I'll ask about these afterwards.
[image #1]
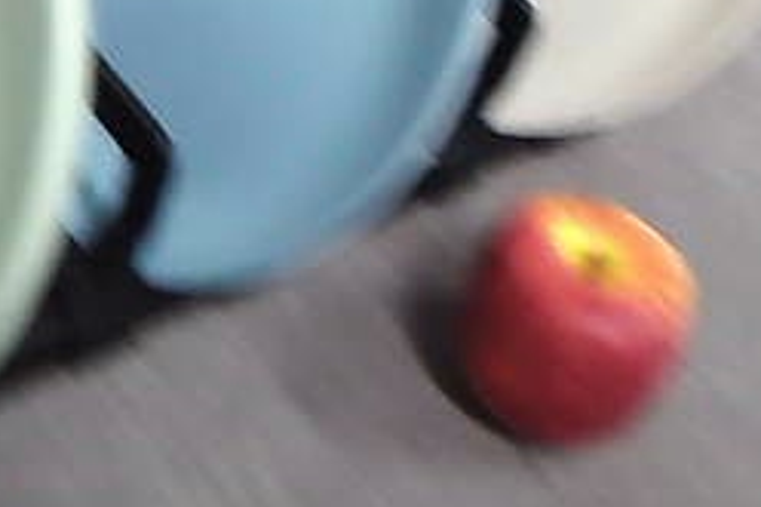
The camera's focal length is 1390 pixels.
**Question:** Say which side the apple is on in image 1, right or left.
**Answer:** right

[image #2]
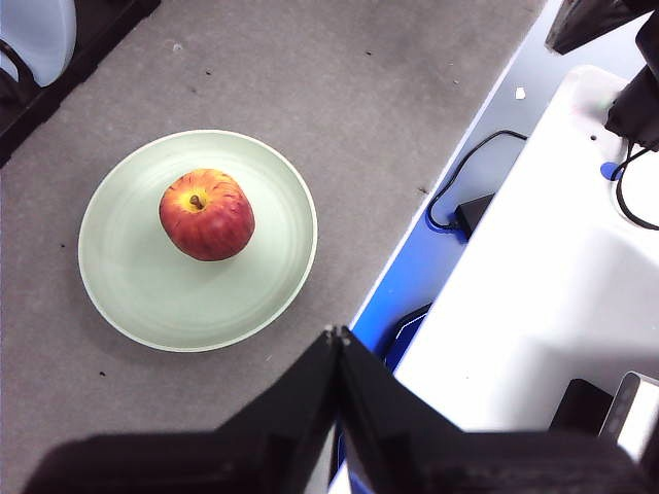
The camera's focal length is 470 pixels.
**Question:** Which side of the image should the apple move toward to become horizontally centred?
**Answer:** right

